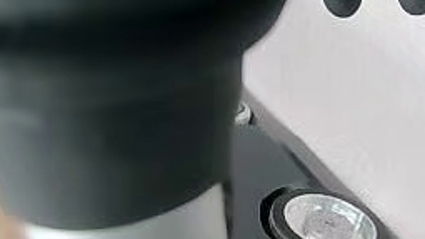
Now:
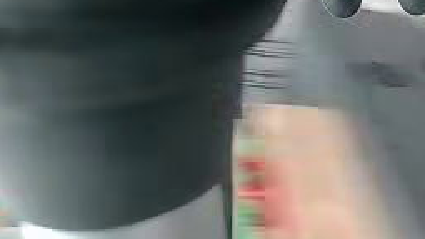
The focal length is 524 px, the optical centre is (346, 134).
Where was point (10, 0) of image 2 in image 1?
on the gripper
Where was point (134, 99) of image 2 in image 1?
on the gripper
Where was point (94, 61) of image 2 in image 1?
on the gripper
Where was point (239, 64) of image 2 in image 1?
on the gripper
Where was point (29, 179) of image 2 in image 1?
on the gripper
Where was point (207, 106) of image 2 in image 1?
on the gripper
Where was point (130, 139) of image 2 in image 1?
on the gripper
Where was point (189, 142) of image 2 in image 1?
on the gripper
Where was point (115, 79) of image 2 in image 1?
on the gripper
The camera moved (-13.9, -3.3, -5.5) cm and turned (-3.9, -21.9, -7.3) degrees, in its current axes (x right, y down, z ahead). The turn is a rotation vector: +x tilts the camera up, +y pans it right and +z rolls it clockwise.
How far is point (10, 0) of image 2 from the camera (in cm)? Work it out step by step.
Match in image 1: it moves with the camera, so can't triangulate
Estimated depth ≈ 5.2 cm
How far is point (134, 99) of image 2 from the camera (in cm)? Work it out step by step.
Match in image 1: it moves with the camera, so can't triangulate
Estimated depth ≈ 5.9 cm
